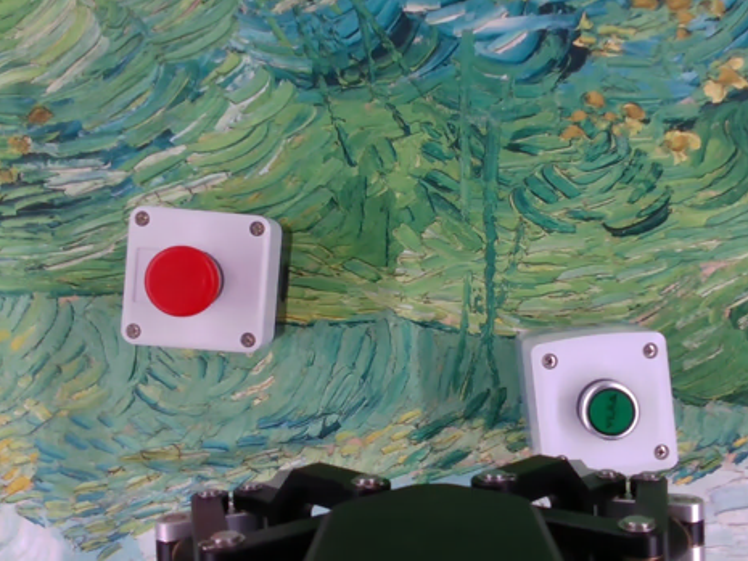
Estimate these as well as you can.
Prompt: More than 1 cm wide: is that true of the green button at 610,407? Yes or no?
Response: yes

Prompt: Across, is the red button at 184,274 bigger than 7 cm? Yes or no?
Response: no

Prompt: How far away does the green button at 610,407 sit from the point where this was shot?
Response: around 36.6 cm

